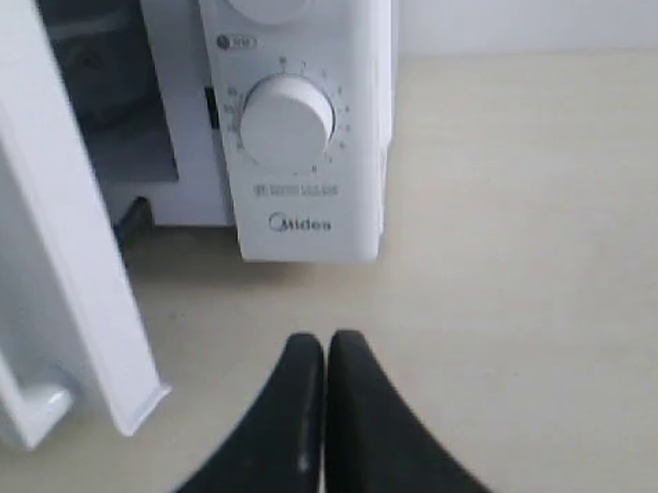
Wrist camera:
Checking: how far is the table at (579, 243) from my camera right now? I need it in centimeters. No need to be exact.
Close to 43 centimeters.
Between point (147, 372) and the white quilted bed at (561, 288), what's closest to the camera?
There isn't a white quilted bed in this view.
